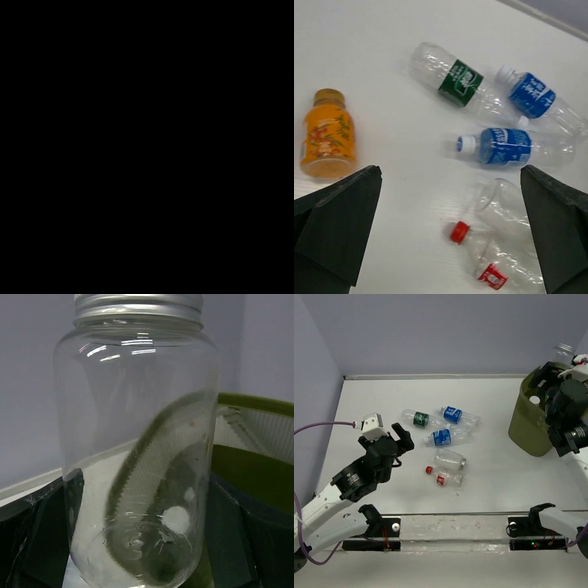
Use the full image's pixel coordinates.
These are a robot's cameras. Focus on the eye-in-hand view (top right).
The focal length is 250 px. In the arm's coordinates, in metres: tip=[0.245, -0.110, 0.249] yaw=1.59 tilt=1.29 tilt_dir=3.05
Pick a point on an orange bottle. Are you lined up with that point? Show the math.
Orange bottle: at (327, 143)
Spot straight below the gripper: (397, 213)
Error right in the image ≈ -0.096 m
Error up in the image ≈ 0.069 m
Image right, in the arm's axes = (cos(yaw), sin(yaw)) = (cos(1.59), sin(1.59)) = (-0.019, 1.000)
Image up, in the arm's axes = (-sin(yaw), cos(yaw)) = (-1.000, -0.019)
Move = error right × image right + error up × image up = -0.096 × (-0.019, 1.000) + 0.069 × (-1.000, -0.019) = (-0.067, -0.097) m
New position = tip + move = (0.245, -0.110) + (-0.067, -0.097) = (0.178, -0.207) m
Length of the move = √((-0.067)² + (-0.097)²) = 0.118 m
Lined up (within 0.02 m)? 0.118 ≥ 0.02, so no
